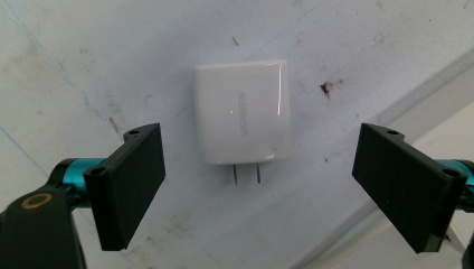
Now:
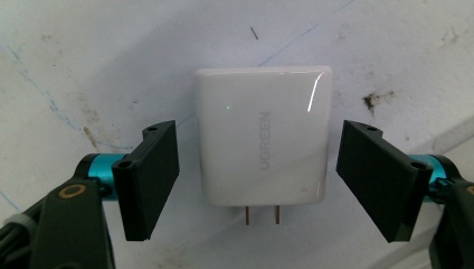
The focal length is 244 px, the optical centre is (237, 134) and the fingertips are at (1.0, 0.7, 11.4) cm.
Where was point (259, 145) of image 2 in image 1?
[238, 117]
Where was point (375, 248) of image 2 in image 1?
[341, 208]
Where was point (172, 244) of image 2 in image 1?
[178, 211]
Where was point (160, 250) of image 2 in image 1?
[168, 216]
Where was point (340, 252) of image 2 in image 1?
[313, 212]
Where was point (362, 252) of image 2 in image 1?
[332, 211]
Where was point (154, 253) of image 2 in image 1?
[164, 220]
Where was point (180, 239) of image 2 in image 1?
[184, 206]
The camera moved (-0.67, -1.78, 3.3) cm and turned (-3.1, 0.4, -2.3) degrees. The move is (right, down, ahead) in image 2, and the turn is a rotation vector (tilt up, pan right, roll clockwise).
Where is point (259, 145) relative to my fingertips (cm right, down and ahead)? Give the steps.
Match in image 1: (238, 117)
Lens distortion: small
With the camera's turn undone = (238, 117) rotated by (3.1, -0.4, 2.3) degrees = (237, 104)
Disparity in y = 104 - 145 = -41 px
Pixels from centre = 104 - 134 = -30 px
Depth = (focal length · move down - pixels from centre · move ahead) / disparity = (244 · (-1.78) - (-30) · 3.3) / (-41) = (-434.32 - (-99)) / (-41) = -335.32 / (-41) = 8.2 cm
Right of the camera = (x - centre x) · depth / focal length = (259 - 237) · 8.2 / 244 = 0.7 cm
Down from the camera = (y - centre y) · depth / focal length = (145 - 134) · 8.2 / 244 = 0.4 cm
Offset = (right, down, depth) - fingertips = (0.7, 0.4, 8.2) - (1.0, 0.7, 11.4) = (-0.3, -0.3, -3.2) cm
Would closing now pinch that exact spot? maybe
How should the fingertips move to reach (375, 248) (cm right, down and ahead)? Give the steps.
Match in image 1: (341, 208)
Lens distortion: small
With the camera's turn undone = (341, 208) rotated by (3.1, -0.4, 2.3) degrees = (335, 198)
Disparity in y = 198 - 248 = -50 px
Pixels from centre = 198 - 134 = 64 px
Depth = (focal length · move down - pixels from centre · move ahead) / disparity = (244 · (-1.78) - 64 · 3.3) / (-50) = (-434.32 - 211.2) / (-50) = -645.52 / (-50) = 12.9 cm
Right of the camera = (x - centre x) · depth / focal length = (375 - 237) · 12.9 / 244 = 7.3 cm
Down from the camera = (y - centre y) · depth / focal length = (248 - 134) · 12.9 / 244 = 6.0 cm
Offset = (right, down, depth) - fingertips = (7.3, 6.0, 12.9) - (1.0, 0.7, 11.4) = (6.3, 5.3, 1.5) cm
Would closing now pinch that exact spot? no
